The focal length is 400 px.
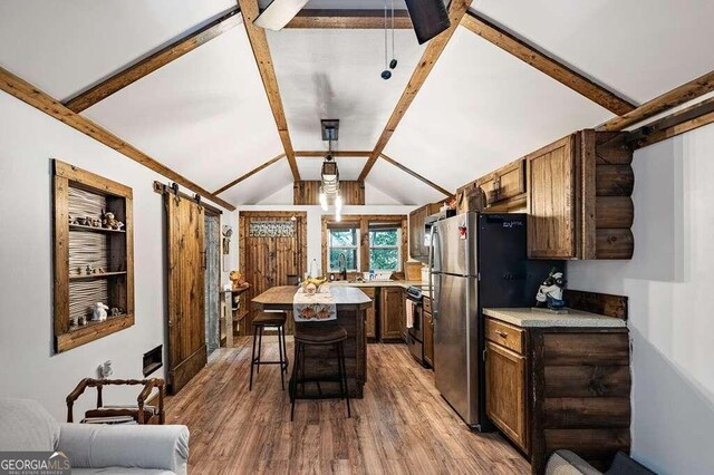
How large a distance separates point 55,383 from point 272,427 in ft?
5.17

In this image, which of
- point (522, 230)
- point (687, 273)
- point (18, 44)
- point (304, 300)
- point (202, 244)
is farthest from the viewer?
point (202, 244)

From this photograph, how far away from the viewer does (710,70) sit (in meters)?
1.91

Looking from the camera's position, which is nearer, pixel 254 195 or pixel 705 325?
pixel 705 325

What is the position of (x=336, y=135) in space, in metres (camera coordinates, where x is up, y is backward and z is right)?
(1.11, -4.37, -0.22)

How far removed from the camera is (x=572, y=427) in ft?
8.44

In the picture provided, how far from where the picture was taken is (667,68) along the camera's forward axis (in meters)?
2.02

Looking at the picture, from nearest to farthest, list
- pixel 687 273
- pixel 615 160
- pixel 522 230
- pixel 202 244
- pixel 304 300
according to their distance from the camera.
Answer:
pixel 687 273 → pixel 615 160 → pixel 522 230 → pixel 304 300 → pixel 202 244

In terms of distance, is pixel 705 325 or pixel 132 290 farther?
pixel 132 290

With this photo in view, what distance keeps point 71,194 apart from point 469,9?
2.82 meters

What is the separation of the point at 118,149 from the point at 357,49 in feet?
6.63

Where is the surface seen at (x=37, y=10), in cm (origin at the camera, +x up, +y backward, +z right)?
(99, -174, -139)

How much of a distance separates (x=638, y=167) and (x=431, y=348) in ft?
9.55

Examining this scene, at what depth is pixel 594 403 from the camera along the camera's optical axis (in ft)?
8.43

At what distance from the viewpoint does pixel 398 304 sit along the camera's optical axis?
6.34 metres

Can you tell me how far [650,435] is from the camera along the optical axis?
2406mm

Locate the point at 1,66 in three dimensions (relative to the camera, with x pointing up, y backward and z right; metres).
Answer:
(0.81, -1.89, -1.68)

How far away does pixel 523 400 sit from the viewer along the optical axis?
8.57 feet

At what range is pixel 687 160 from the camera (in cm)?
218

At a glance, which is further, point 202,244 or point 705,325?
point 202,244

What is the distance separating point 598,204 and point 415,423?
218 centimetres

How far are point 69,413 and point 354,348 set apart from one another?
2303 mm

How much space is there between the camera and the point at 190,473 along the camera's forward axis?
102 inches
